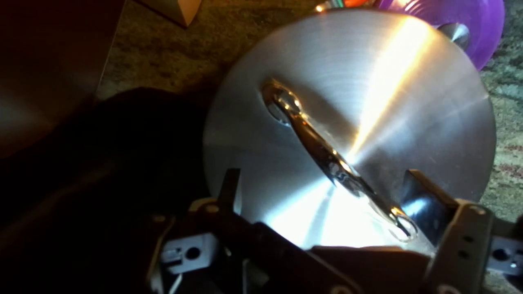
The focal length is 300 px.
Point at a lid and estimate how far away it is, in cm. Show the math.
Position in the image: (382, 81)
Opposite edges: (204, 131), (494, 124)
Span in pixels = sqrt((494 - 204)^2 + (131 - 124)^2) = 290 px
True span: about 17.8 cm
Distance from the camera = focal length * true span / span in pixels = 300 * 17.8 / 290 = 18.4 cm
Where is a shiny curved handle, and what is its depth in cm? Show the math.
Position in the image: (280, 99)
Opposite edges: (264, 85), (393, 224)
Span in pixels = sqrt((393 - 264)^2 + (224 - 85)^2) = 190 px
True span: about 12.1 cm
Distance from the camera = focal length * true span / span in pixels = 300 * 12.1 / 190 = 19.1 cm
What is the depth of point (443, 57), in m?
0.170
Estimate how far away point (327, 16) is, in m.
0.164
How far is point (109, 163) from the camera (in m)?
0.306
